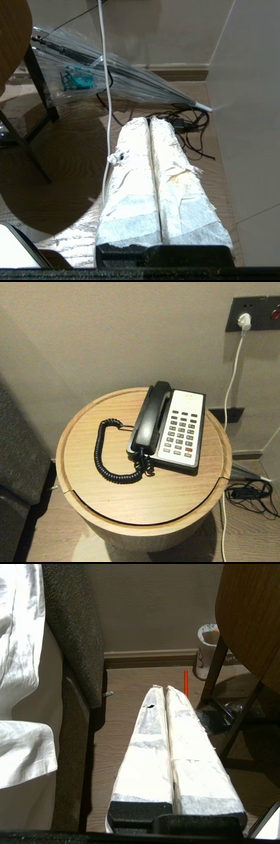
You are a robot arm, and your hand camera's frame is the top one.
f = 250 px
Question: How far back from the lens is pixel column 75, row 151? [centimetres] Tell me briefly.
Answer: That's 80.6 cm.

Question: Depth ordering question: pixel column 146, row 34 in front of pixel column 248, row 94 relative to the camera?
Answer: no

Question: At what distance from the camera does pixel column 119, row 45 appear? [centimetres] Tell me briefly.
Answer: It's roughly 76.7 cm from the lens.

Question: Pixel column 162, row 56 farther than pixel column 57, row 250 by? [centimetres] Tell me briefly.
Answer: The gap is 15.2 cm.

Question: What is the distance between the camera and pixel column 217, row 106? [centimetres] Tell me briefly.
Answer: Around 74.6 cm.

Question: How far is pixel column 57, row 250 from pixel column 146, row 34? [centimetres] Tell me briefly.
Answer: Roughly 65.4 cm in a straight line.

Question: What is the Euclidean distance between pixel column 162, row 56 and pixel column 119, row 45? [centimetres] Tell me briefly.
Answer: 14.2 cm or so.

